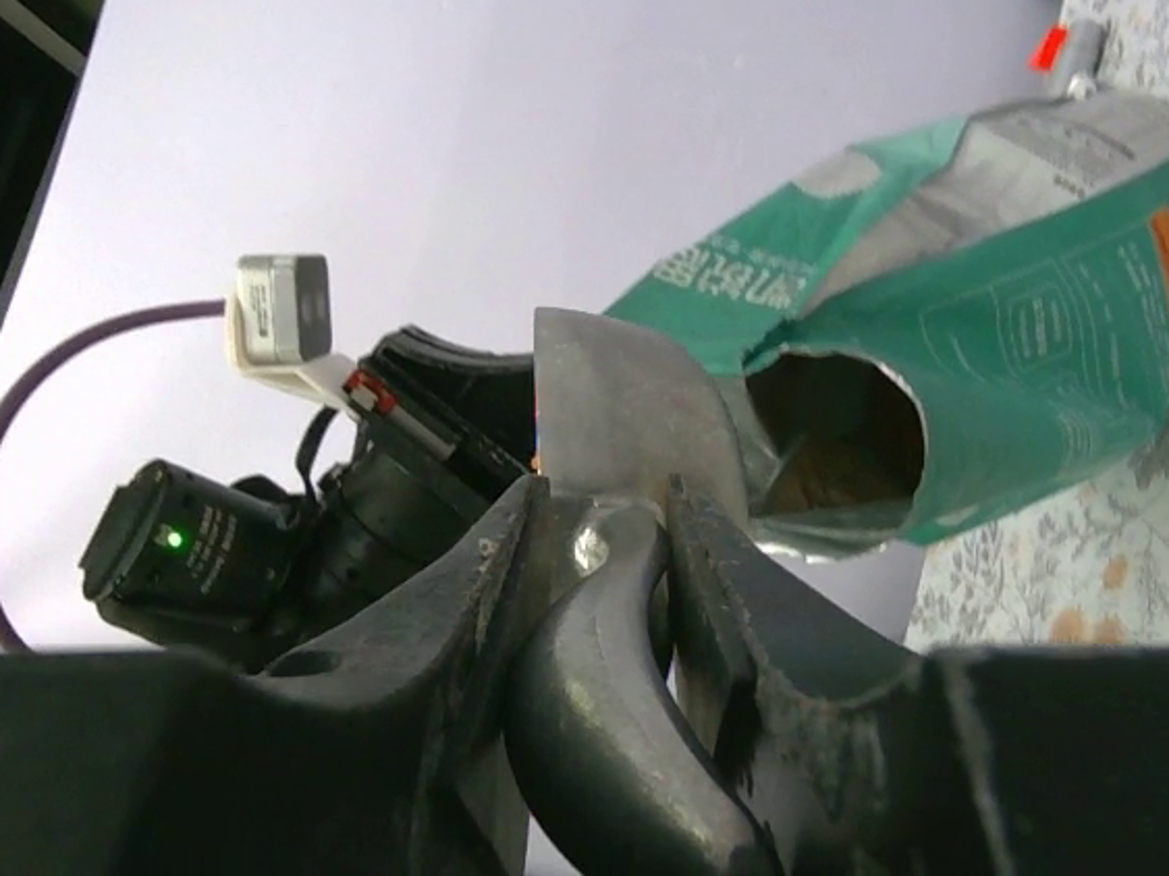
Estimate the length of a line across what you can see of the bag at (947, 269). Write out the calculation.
Actual size ≈ 17.5 cm
Opposite edges: (877, 140), (1064, 485)
Size in pixels = √((1064 − 877)² + (485 − 140)²) = 392 px
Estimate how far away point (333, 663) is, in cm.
7.4
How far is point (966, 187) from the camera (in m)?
0.38
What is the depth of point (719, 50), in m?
0.91
